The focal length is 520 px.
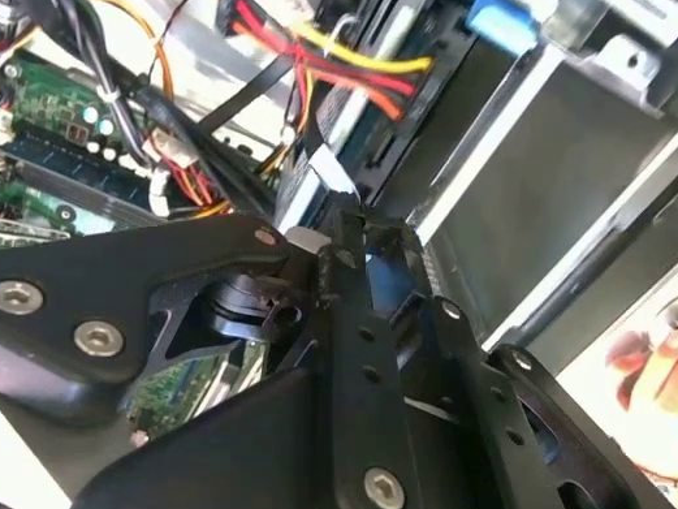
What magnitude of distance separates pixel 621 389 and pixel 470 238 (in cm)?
24.3

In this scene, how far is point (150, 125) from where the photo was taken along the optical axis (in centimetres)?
24.1

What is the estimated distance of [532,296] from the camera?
167 millimetres

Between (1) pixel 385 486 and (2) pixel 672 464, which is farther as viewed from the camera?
(2) pixel 672 464

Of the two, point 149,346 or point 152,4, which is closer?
point 149,346

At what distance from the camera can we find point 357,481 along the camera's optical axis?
61 mm

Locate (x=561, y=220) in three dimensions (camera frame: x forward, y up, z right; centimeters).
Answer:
(20.2, 1.3, 8.7)

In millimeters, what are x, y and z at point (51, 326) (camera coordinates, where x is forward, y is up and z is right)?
(66, -9, -37)

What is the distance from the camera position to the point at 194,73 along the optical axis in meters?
0.29

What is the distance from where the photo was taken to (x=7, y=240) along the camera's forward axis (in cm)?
31.4

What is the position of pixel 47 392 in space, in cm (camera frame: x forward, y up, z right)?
(6.3, -1.7, -3.6)

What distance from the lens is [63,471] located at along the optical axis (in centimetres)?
6.0

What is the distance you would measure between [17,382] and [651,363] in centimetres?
41.6

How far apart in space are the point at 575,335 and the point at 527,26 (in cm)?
9.6

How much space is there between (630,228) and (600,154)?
0.175 feet

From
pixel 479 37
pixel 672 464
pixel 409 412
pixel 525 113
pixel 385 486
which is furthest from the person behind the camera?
pixel 672 464

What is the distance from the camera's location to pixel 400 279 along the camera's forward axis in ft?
0.46

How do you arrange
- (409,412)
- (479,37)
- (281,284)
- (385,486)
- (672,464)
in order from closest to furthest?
(385,486) → (409,412) → (281,284) → (479,37) → (672,464)

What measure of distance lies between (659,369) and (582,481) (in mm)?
334

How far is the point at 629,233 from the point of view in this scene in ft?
0.49

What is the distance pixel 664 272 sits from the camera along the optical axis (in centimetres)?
15.5

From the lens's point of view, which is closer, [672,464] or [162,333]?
[162,333]

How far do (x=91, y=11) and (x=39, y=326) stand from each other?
0.19 m
